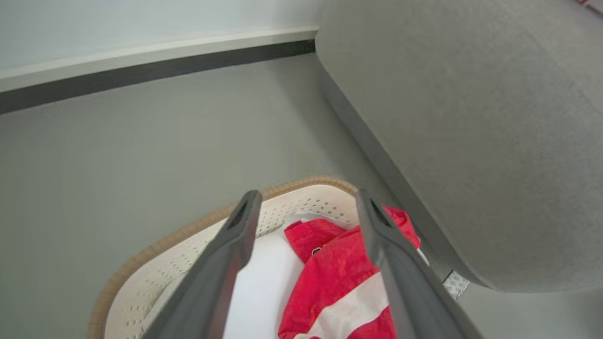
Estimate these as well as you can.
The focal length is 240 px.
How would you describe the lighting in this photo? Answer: The scene is lit by soft, fairly even light.
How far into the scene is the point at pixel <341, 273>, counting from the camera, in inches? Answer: approximately 10.5 inches
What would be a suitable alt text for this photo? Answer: A gripper reaches over a pale basket holding red and white fabric, beside a grey upholstered piece of furniture.
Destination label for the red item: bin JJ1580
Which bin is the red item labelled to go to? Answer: Bin JJ1580
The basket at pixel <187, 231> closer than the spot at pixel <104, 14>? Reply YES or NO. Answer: YES
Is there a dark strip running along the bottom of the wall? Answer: Yes, a dark strip runs along the base of the wall.
